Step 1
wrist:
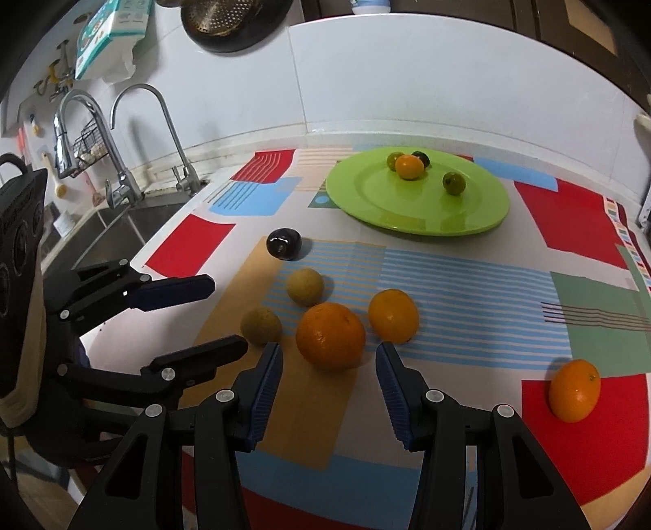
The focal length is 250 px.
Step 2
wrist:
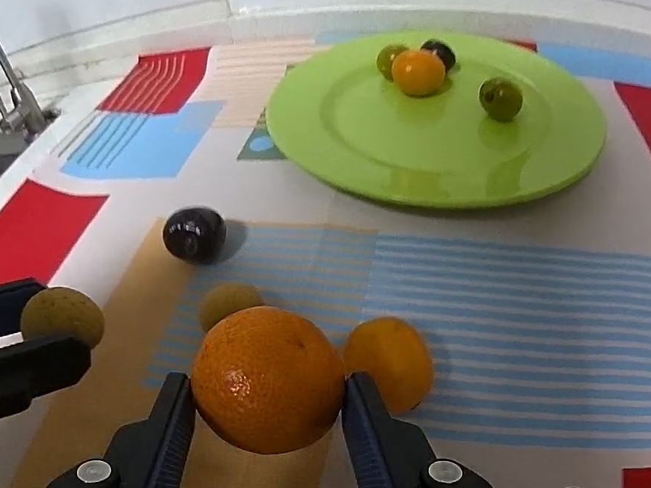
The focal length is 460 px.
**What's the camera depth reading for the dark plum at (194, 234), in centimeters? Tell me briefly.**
About 21.8 cm from the camera.

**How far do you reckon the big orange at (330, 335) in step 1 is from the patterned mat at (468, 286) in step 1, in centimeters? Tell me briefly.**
Looks like 12.1 cm.

